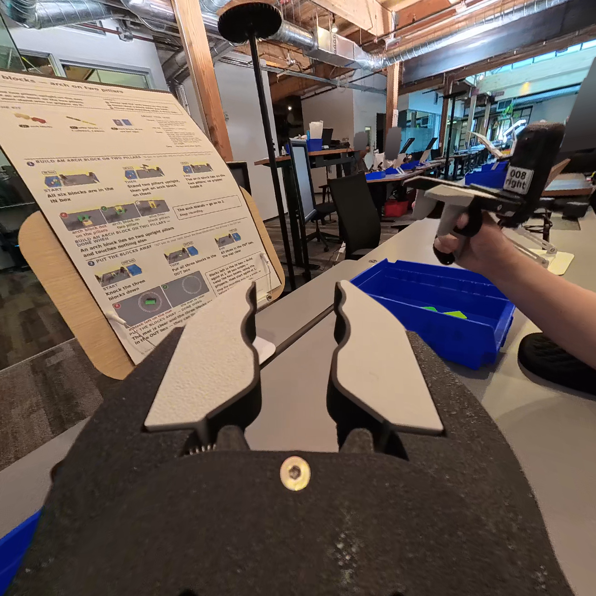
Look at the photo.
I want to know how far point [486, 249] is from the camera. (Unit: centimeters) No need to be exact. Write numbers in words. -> Thirty-six centimetres
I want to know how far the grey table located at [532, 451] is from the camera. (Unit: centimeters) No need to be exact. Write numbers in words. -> Thirty-one centimetres
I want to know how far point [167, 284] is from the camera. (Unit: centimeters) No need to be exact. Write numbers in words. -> Thirty-seven centimetres
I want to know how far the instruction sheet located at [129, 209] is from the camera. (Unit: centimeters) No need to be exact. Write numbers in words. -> Thirty-five centimetres
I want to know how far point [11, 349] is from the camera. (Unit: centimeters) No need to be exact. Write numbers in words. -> Two hundred nineteen centimetres
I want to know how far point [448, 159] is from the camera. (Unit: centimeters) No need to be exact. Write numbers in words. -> Four hundred ninety-six centimetres
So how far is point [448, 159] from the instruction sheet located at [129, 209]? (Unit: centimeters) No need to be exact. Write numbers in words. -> Six hundred twenty-one centimetres
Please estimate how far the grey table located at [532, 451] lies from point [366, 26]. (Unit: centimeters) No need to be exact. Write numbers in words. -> Six hundred twenty-five centimetres
